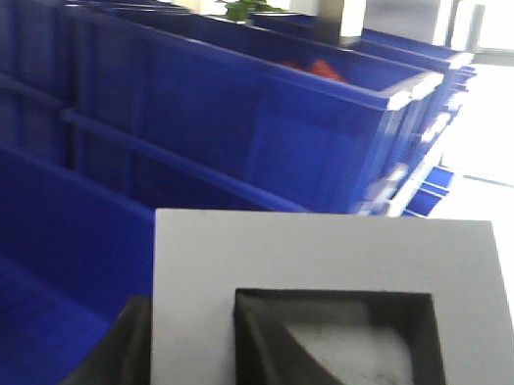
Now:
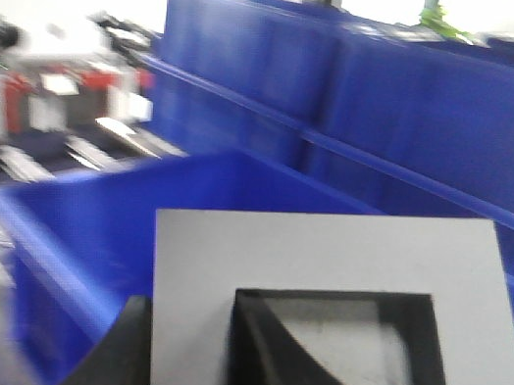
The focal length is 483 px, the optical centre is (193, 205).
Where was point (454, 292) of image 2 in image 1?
moved
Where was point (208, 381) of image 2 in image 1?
moved
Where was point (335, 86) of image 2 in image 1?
[77, 62]
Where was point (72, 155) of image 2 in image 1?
out of view
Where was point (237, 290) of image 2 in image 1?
moved
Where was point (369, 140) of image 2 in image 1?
[112, 116]
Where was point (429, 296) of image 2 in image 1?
moved
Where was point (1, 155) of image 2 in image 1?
out of view
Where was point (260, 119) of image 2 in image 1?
[23, 99]
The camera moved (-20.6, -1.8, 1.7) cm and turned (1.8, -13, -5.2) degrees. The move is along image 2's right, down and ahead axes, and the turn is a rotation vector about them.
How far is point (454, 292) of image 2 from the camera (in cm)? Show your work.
Match in image 1: it moved, so can't triangulate
Depth by eye ≈ 12.4 cm
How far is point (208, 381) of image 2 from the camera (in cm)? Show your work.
Match in image 1: it moved, so can't triangulate
Depth by eye ≈ 11.4 cm
